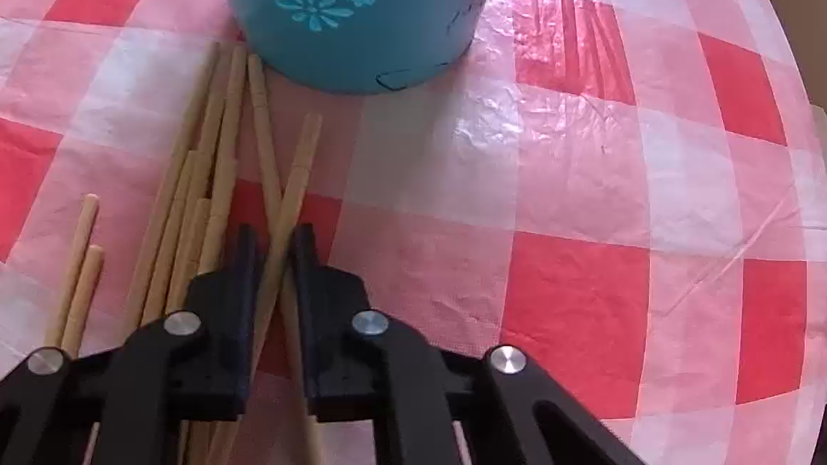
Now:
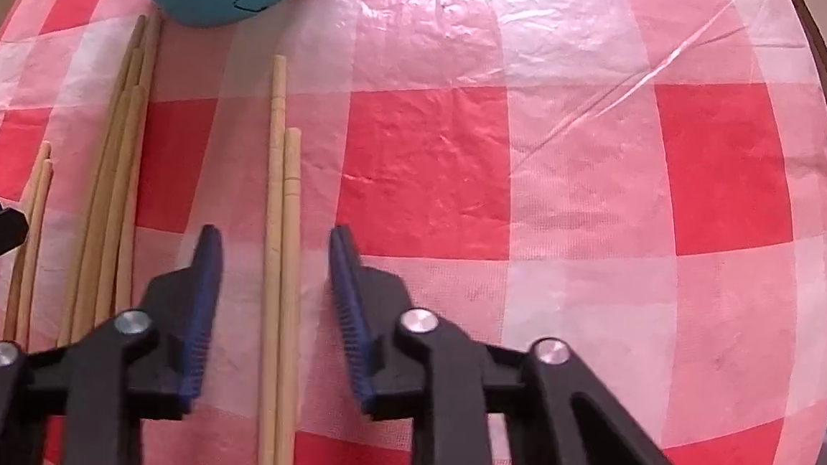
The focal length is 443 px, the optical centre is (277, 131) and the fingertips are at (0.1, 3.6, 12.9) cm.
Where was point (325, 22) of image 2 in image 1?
[480, 132]
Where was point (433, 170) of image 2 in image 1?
[585, 331]
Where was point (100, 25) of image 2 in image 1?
[143, 35]
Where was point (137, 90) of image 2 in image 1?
[224, 158]
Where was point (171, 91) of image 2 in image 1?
[274, 172]
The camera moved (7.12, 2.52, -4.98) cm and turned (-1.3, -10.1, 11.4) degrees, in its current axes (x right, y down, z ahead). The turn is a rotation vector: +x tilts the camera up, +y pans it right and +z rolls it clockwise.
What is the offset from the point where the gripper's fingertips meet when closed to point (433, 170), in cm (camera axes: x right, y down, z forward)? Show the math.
Same point in image 1: (585, 331)
Lens distortion: too large to triangulate
Estimated depth ≈ 13.1 cm
Right of the camera ≈ 4.9 cm
Down from the camera ≈ 1.2 cm
Offset = (right, down, depth) − fingertips = (4.9, 1.2, 13.1) − (0.1, 3.6, 12.9) = (4.8, -2.4, 0.2) cm
Between the fingers? no
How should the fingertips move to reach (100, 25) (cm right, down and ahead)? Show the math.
Same point in image 1: (143, 35)
Lens distortion: too large to triangulate
Estimated depth ≈ 24.1 cm
Right of the camera ≈ -10.4 cm
Down from the camera ≈ -6.3 cm
Offset = (right, down, depth) − fingertips = (-10.4, -6.3, 24.1) − (0.1, 3.6, 12.9) = (-10.5, -9.9, 11.2) cm
Between the fingers? no
